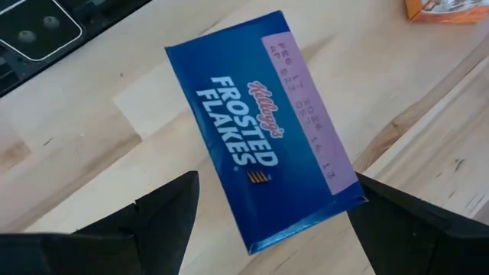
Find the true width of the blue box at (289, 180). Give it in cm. 4 cm
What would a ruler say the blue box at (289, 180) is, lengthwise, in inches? 3 in
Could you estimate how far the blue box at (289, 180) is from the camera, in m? 0.07 m
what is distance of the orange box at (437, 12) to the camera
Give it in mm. 215 mm
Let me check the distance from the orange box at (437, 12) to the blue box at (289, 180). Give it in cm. 24 cm
